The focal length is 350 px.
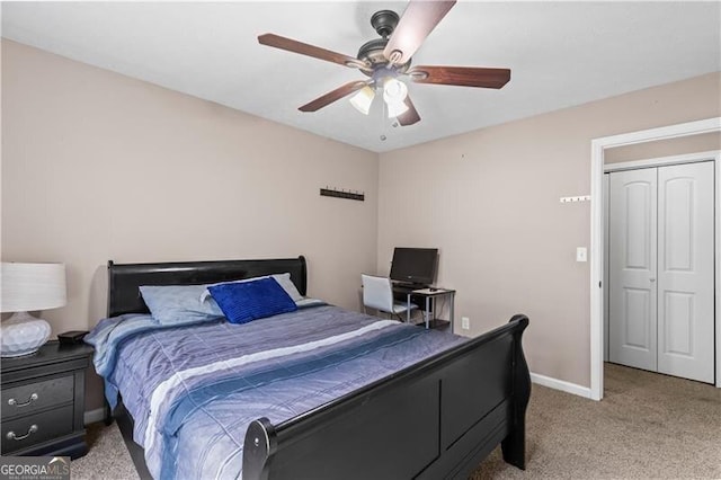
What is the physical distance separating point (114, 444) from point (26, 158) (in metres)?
1.89

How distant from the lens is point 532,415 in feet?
8.66

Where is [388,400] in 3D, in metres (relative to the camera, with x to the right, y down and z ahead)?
(0.10, 0.58, 1.27)

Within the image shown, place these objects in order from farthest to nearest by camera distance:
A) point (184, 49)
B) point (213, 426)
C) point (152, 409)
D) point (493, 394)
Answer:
point (184, 49) > point (493, 394) > point (152, 409) > point (213, 426)

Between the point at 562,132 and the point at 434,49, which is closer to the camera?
the point at 434,49

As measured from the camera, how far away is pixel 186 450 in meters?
1.17

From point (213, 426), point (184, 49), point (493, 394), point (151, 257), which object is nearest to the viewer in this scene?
point (213, 426)

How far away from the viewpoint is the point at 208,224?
10.1 feet

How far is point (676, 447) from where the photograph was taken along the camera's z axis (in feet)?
7.25

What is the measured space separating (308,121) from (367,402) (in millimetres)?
2974

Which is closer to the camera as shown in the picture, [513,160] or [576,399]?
[576,399]

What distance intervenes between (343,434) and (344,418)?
0.05 metres

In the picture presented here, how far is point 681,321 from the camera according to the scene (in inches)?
133

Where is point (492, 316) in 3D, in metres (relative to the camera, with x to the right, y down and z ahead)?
(1.34, 0.77, 3.57)

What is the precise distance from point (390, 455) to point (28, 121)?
287cm

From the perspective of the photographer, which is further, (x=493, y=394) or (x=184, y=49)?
(x=184, y=49)

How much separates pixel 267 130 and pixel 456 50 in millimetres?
2000

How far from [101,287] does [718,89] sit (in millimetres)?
4546

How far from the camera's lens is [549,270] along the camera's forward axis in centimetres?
319

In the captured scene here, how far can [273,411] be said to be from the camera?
1224mm

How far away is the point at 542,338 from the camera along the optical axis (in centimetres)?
323

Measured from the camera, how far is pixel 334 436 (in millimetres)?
1087

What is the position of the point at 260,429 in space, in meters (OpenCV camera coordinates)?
(-0.24, 0.46, 0.86)
